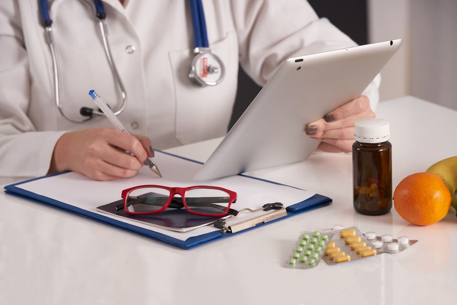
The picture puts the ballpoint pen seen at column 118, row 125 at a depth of 111.6 centimeters.
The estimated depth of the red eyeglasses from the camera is 93.4 centimeters.
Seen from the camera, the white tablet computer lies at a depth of 98.7 centimeters.
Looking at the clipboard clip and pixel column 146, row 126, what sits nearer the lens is the clipboard clip.
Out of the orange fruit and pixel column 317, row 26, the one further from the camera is pixel column 317, row 26.
